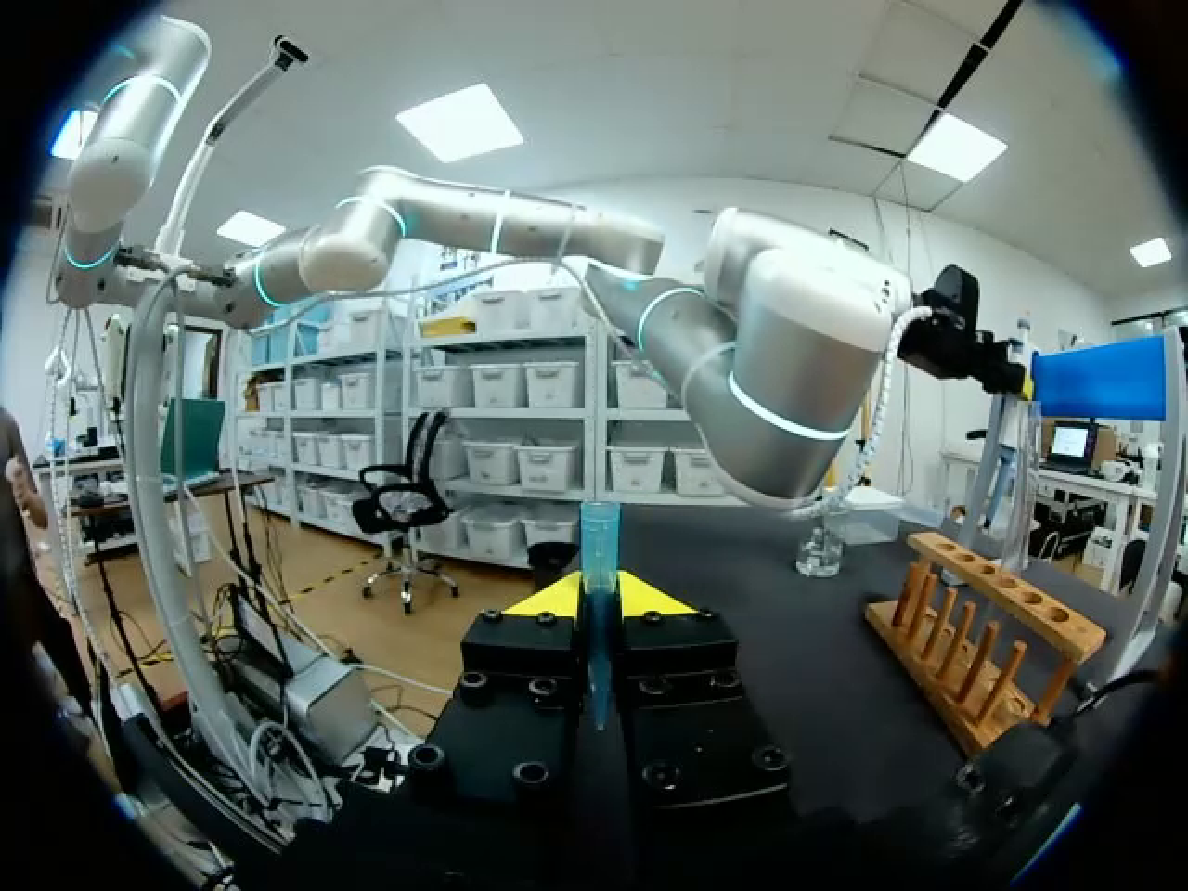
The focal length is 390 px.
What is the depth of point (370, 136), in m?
1.597
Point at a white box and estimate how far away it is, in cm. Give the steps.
Pixel: (554, 381)
Edge pixels: (528, 384), (581, 384)
Apparent size = 581 - 528 = 53 px
True size: about 28.5 cm
Distance = focal length * true size / apparent size = 390 * 28.5 / 53 = 209.7 cm
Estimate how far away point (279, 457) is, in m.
2.546
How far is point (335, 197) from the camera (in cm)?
218.2
